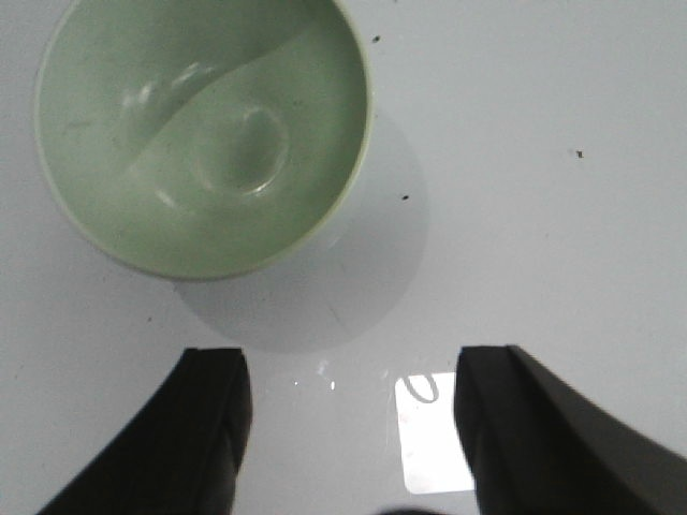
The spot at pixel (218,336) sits 26.5 cm from the camera.
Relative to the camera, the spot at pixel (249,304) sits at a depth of 26.6 cm.
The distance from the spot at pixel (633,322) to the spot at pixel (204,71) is 24.8 cm.
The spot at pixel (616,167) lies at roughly 26.7 cm from the camera.
